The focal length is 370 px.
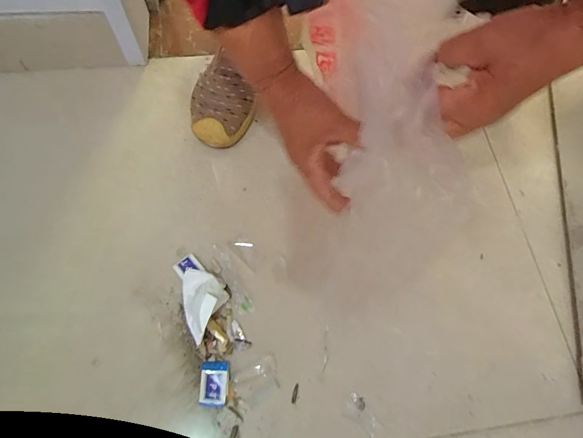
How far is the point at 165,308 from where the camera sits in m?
0.466

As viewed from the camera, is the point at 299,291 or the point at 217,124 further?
the point at 217,124

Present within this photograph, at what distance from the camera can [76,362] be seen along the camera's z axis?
0.439 metres

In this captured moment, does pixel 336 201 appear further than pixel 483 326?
No

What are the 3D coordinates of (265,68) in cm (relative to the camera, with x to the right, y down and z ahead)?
(-2.2, -12.7, 31.1)

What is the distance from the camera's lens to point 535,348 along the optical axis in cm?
47.2

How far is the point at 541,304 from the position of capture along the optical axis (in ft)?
1.613

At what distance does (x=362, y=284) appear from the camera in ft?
1.618

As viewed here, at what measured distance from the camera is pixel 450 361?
0.464m

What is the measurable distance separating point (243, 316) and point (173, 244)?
0.446 ft

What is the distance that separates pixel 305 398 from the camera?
0.434 meters

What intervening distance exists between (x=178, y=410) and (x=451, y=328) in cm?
35.2

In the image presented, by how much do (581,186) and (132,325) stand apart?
0.629 metres

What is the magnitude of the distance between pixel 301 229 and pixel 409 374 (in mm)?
227

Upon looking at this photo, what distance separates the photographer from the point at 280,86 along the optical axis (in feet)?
1.038

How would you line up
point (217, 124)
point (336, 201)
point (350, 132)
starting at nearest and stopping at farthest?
1. point (350, 132)
2. point (336, 201)
3. point (217, 124)

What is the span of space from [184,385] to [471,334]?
36.5 centimetres

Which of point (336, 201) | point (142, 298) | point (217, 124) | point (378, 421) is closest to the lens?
point (336, 201)

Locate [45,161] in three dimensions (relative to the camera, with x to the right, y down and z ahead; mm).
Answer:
(-365, -86, 546)

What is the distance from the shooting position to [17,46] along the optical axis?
22.11 inches

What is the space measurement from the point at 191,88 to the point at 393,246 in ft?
1.293

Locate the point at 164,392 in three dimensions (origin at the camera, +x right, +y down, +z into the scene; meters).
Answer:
(-0.150, 0.205, 0.436)

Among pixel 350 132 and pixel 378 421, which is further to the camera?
pixel 378 421
